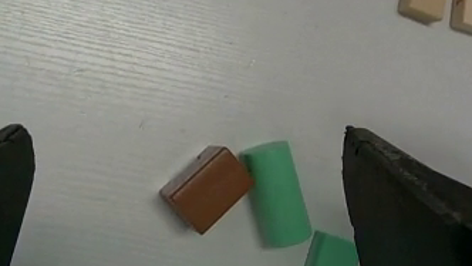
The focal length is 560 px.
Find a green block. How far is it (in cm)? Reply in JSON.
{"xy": [276, 192], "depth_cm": 33.8}
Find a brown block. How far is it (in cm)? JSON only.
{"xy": [208, 188], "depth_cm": 32.2}
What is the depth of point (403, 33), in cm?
40.7
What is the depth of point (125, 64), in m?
0.343
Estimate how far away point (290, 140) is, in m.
0.371
